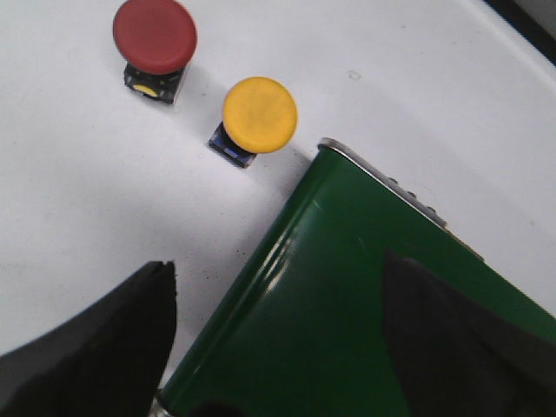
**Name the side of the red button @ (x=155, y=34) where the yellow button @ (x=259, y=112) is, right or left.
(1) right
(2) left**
(1)

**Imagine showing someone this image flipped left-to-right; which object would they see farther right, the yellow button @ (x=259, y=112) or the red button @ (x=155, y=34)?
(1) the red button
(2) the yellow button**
(1)

